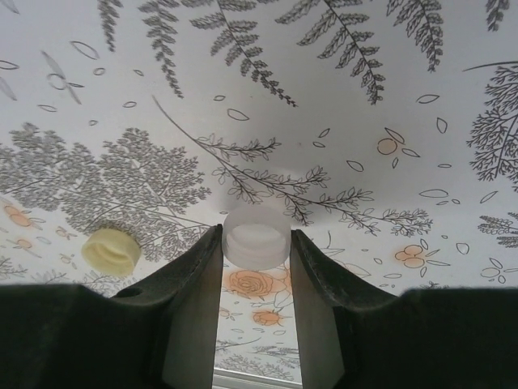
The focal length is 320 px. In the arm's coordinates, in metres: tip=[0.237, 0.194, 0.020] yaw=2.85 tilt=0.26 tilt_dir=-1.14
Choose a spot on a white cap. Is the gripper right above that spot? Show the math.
White cap: pixel (256, 235)
Spot straight below the gripper: (256, 234)
Gap right in the image ~ 0.001 m
Gap up in the image ~ 0.010 m
Image right, in the arm's axes = (cos(yaw), sin(yaw)) = (cos(2.85), sin(2.85)) = (-0.958, 0.287)
Image up, in the arm's axes = (-sin(yaw), cos(yaw)) = (-0.287, -0.958)
Move = gap right * image right + gap up * image up = 0.001 * (-0.958, 0.287) + 0.010 * (-0.287, -0.958) = (-0.004, -0.009) m
New position = tip + move = (0.237, 0.194) + (-0.004, -0.009) = (0.233, 0.185) m
Distance to move = sqrt((-0.004)**2 + (-0.009)**2) = 0.010 m
Lined up (within 0.02 m)? 0.010 < 0.02, so yes
